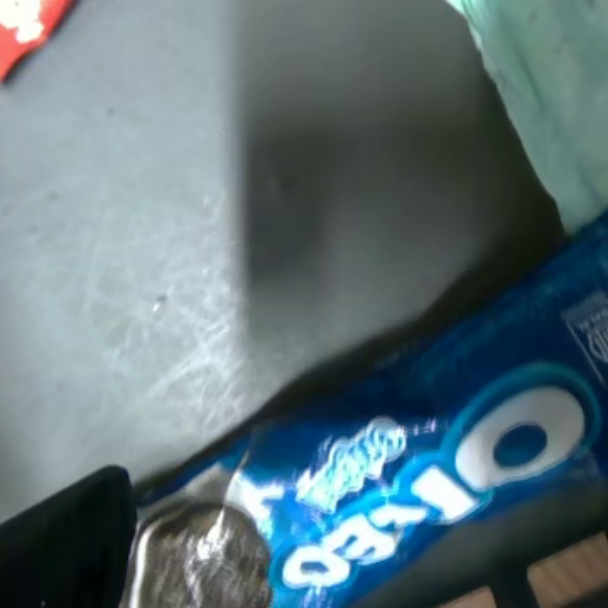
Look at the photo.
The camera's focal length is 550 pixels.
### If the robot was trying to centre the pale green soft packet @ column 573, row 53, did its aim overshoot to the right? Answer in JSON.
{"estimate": "no"}

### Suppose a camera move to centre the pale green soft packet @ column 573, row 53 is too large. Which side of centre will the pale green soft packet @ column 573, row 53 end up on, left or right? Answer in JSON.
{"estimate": "left"}

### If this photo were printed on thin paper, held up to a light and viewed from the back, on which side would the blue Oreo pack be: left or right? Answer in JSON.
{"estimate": "left"}

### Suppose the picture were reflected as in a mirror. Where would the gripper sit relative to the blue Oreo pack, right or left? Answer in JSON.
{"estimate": "right"}

